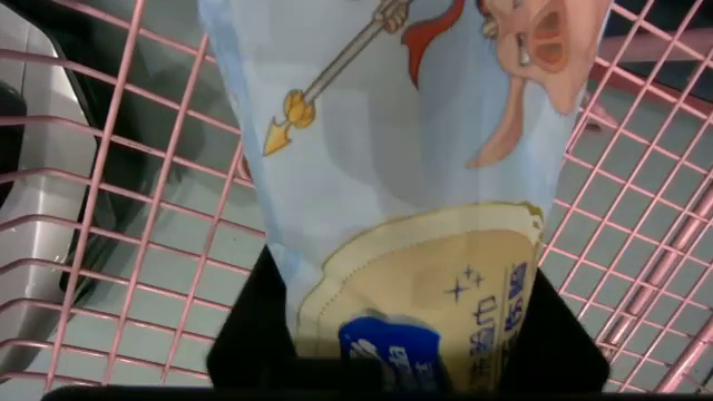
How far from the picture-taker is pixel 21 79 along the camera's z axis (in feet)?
1.644

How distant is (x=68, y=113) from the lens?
1.690ft

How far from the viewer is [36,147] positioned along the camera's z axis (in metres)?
0.536

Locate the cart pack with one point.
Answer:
(411,167)

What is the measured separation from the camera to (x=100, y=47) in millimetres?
658

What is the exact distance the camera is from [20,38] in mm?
482

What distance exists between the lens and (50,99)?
51.0 centimetres
